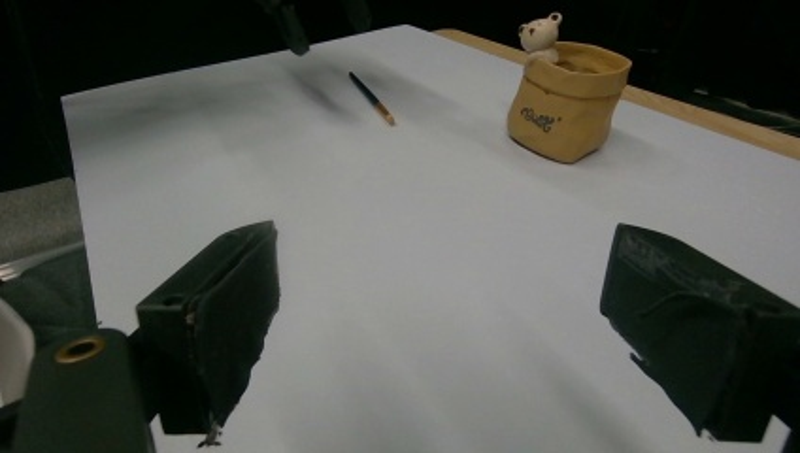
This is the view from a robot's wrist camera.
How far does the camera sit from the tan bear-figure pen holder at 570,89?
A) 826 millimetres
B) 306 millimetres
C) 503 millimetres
B
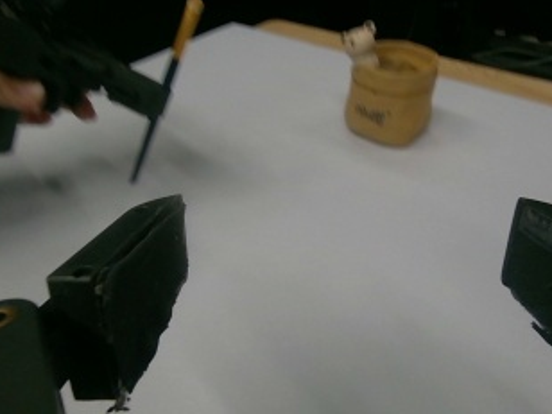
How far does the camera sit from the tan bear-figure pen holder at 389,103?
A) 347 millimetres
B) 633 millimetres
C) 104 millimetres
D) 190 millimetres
A
